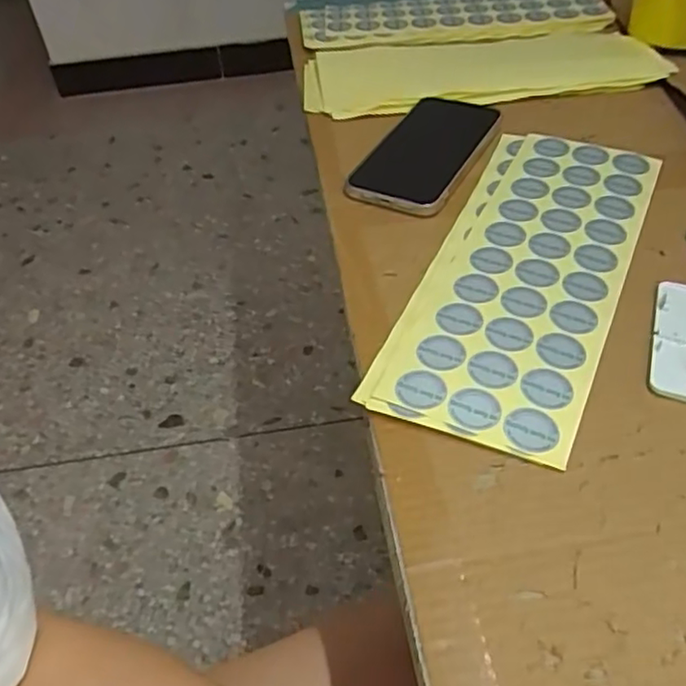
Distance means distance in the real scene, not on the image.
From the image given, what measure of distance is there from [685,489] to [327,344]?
3.539ft

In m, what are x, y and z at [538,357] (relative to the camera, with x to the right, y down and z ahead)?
(0.104, 0.008, 0.341)

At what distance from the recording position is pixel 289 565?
1.040 metres

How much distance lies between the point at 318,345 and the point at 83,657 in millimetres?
1067

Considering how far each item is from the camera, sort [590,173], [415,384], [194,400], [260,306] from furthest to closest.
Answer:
[260,306] → [194,400] → [590,173] → [415,384]

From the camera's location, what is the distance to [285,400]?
4.112ft

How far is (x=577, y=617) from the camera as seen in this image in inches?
10.00

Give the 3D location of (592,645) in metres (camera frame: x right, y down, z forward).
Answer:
(0.096, 0.117, 0.246)

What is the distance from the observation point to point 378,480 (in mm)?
305

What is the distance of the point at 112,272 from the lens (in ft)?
5.038

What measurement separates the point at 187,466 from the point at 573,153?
916 mm

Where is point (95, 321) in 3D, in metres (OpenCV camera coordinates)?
(-0.555, -0.048, 1.432)

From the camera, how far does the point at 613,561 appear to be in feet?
0.880

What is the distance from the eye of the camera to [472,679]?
0.240 metres

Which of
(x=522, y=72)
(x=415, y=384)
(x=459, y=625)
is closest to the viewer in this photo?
(x=459, y=625)

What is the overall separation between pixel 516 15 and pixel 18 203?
1523mm

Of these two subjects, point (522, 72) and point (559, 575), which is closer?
point (559, 575)

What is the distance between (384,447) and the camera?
12.45 inches

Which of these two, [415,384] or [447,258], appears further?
[447,258]

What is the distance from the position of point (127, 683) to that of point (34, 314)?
136.2 cm

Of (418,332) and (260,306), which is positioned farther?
(260,306)

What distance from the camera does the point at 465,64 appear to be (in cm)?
56.8

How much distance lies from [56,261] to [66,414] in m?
0.485
